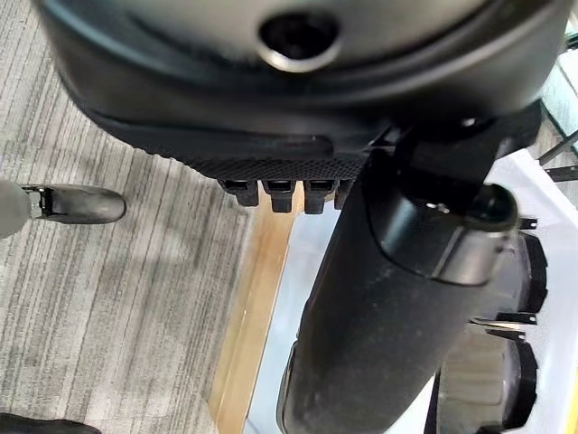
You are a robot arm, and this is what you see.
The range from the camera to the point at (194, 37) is 43 millimeters.
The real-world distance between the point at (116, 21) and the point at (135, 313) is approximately 598 millimeters.
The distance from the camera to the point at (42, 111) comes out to 452 millimeters.
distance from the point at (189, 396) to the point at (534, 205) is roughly 685 millimeters
